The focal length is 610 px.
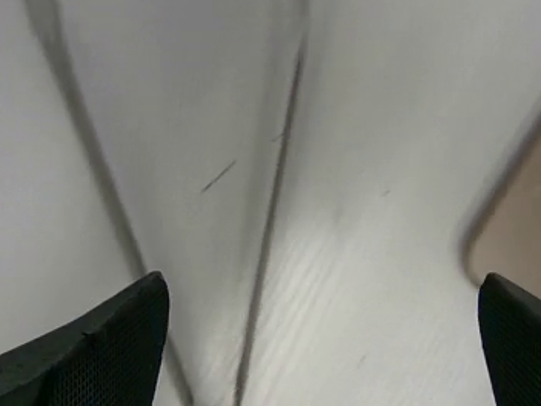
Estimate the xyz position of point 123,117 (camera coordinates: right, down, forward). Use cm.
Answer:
(-7.1, -4.2, 30.7)

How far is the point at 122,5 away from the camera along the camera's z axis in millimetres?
299

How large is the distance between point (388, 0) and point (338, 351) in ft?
0.603

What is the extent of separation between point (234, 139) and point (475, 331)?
166 mm

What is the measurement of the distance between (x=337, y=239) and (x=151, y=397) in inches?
7.36

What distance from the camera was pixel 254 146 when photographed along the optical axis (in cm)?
30.8

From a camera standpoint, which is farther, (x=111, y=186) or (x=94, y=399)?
(x=111, y=186)

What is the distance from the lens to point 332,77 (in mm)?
303

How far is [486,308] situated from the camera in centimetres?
14.2

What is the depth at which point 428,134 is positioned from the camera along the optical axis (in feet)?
1.005

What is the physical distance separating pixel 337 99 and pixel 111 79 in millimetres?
111

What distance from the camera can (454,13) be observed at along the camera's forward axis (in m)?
0.298

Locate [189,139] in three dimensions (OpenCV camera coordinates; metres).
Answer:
(-0.039, -0.032, 0.308)

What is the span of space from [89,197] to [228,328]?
0.097 meters

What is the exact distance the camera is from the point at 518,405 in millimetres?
116

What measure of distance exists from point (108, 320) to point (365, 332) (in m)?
0.228

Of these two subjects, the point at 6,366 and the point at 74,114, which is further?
the point at 74,114

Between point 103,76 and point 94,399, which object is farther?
point 103,76

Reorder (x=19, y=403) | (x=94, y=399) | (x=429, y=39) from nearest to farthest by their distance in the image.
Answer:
(x=19, y=403)
(x=94, y=399)
(x=429, y=39)

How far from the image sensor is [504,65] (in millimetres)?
301

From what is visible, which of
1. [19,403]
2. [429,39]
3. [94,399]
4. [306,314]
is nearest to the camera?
[19,403]

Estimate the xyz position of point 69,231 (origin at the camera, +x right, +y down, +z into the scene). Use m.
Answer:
(-0.100, 0.015, 0.315)

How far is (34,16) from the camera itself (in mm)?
301
